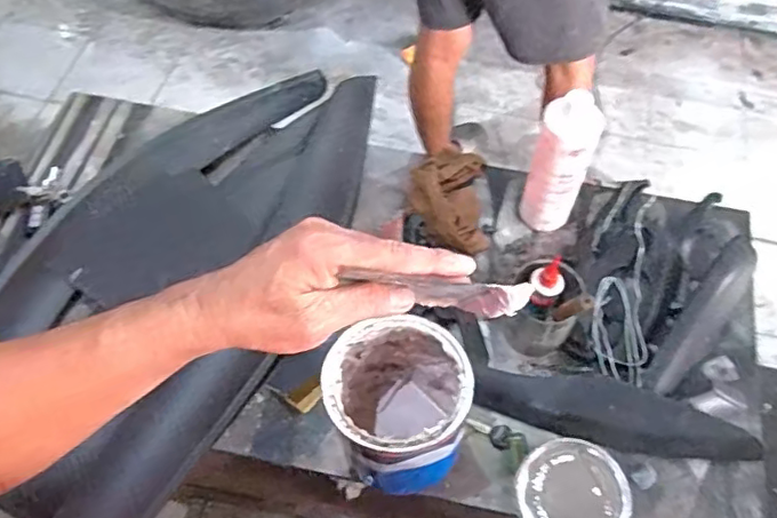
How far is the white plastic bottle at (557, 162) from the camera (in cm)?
96.3
